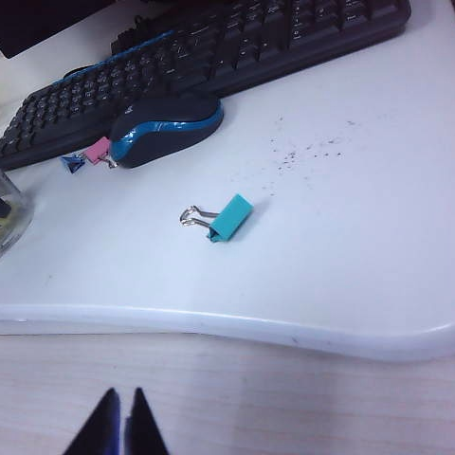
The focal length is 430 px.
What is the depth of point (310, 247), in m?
0.20
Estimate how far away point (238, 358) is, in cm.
23.5
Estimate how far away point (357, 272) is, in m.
0.18
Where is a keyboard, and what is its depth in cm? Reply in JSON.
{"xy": [233, 46], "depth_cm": 37.4}
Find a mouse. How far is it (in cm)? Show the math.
Pixel: (157, 127)
Opposite edges: (111, 143), (219, 102)
Apparent span = √((219 - 111)² + (143 - 102)²) = 116 px
Actual span ≈ 9.1 cm
Distance = focal length · actual span / apparent span = 430 · 9.1 / 116 = 33.7 cm
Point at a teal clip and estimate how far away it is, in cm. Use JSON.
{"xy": [227, 222], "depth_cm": 23.1}
